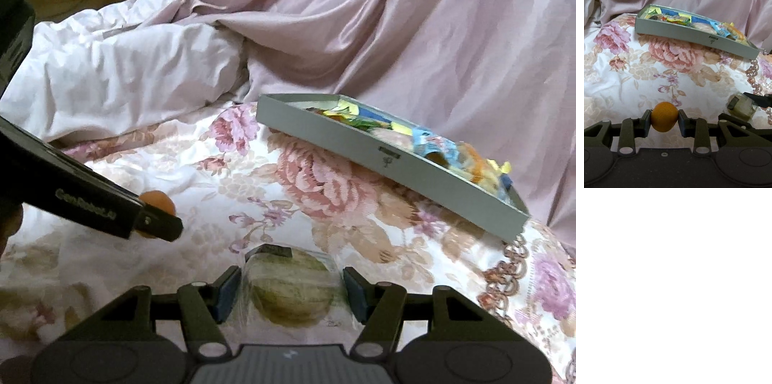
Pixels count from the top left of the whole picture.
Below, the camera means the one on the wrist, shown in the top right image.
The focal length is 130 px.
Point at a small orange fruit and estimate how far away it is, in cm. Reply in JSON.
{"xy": [664, 116], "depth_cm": 13.1}
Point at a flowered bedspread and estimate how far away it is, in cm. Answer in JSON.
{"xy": [621, 73], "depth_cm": 26.1}
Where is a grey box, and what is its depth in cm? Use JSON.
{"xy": [694, 35], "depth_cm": 27.4}
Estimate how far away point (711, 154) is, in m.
0.054
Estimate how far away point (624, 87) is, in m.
0.235
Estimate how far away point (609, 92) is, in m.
0.210
